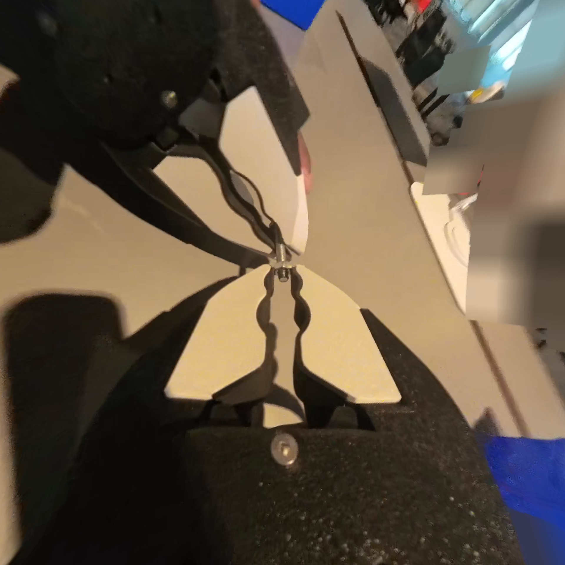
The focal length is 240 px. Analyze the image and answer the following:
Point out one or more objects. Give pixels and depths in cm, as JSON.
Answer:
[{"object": "nut", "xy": [283, 273], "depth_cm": 13.6}]

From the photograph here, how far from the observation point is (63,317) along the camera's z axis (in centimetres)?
12.4

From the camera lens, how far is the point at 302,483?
4.4 cm

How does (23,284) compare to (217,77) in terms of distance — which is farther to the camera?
(23,284)

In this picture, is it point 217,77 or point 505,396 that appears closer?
point 217,77

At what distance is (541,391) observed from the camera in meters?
0.363

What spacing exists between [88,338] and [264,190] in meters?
0.122

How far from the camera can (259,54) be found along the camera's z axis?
8.9 centimetres

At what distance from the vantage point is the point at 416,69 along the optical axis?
237.8cm

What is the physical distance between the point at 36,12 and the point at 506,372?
0.518 metres

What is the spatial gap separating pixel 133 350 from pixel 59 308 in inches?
1.65

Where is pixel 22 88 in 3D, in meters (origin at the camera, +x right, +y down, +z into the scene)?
(-0.165, -0.123, 0.150)

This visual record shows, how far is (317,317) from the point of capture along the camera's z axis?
0.087 metres

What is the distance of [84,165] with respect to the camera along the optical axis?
15.3 cm

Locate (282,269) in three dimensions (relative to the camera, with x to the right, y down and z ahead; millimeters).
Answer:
(0, -7, 136)

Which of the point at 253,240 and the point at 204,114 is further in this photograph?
the point at 253,240

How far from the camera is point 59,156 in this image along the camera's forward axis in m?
0.148

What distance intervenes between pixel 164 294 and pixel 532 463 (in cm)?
34.3
